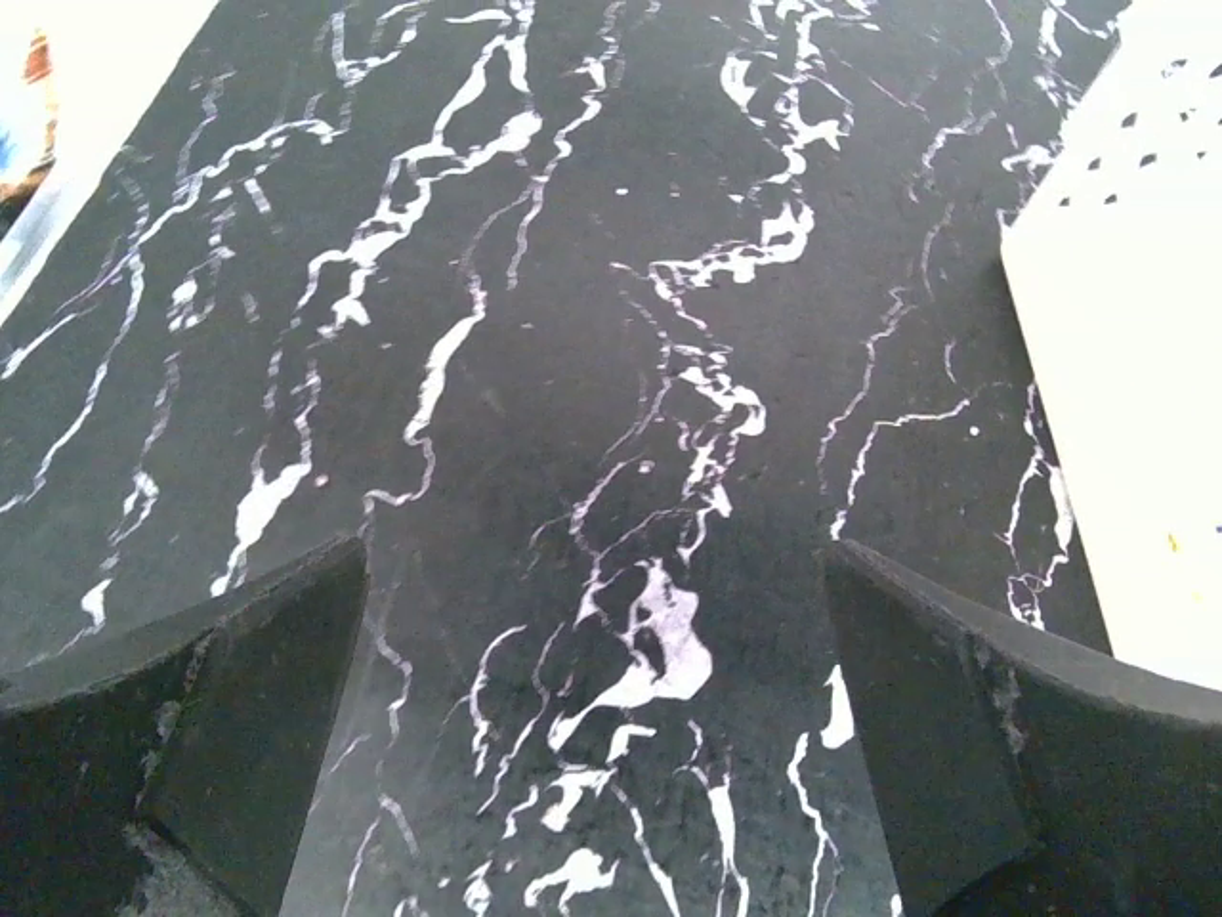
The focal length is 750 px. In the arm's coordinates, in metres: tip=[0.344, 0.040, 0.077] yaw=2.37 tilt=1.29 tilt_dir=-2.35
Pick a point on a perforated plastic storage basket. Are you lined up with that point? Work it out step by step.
Perforated plastic storage basket: pixel (1100, 243)
Going straight down, the gripper lands at: (585, 629)
Offset right in the image ≈ 0.150 m
Offset up in the image ≈ 0.107 m
Image right, in the arm's axes = (cos(yaw), sin(yaw)) = (cos(2.37), sin(2.37)) = (-0.717, 0.697)
Image up, in the arm's axes = (-sin(yaw), cos(yaw)) = (-0.697, -0.717)
Move = offset right · image right + offset up · image up = 0.150 · (-0.717, 0.697) + 0.107 · (-0.697, -0.717) = (-0.182, 0.028) m
Target = tip + move = (0.344, 0.040) + (-0.182, 0.028) = (0.162, 0.068) m
Distance to move = √((-0.182)² + 0.028²) = 0.184 m
Lined up (within 0.02 m)? 0.184 ≥ 0.02, so no
